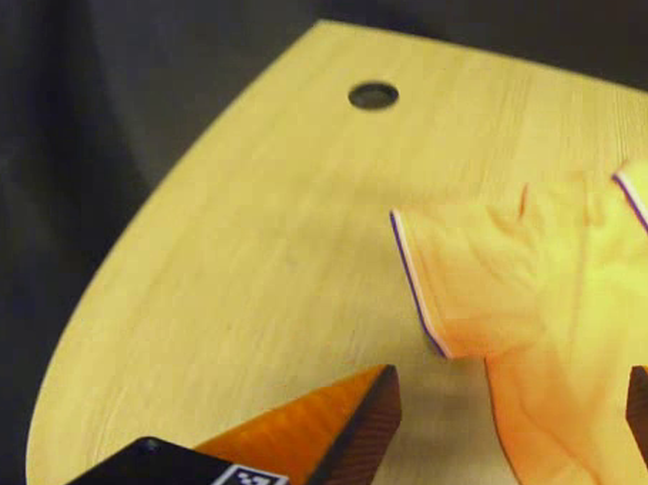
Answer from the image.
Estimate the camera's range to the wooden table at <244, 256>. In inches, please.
14.9
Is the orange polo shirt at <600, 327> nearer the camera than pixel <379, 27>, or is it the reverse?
orange polo shirt at <600, 327>
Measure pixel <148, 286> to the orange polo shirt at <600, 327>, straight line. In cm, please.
36.1
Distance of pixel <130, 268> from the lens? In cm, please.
38.7
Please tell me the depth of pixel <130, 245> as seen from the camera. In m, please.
0.400
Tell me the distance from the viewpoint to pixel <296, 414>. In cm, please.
12.8
